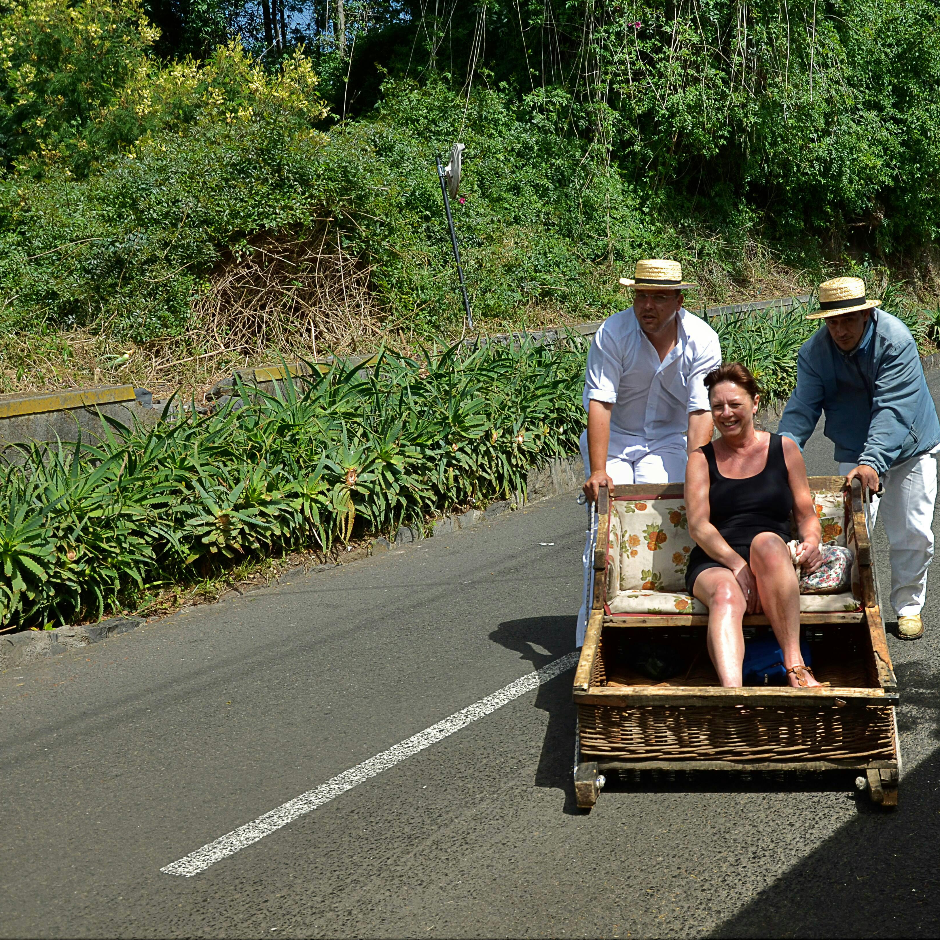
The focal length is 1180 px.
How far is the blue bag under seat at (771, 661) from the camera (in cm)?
496.9
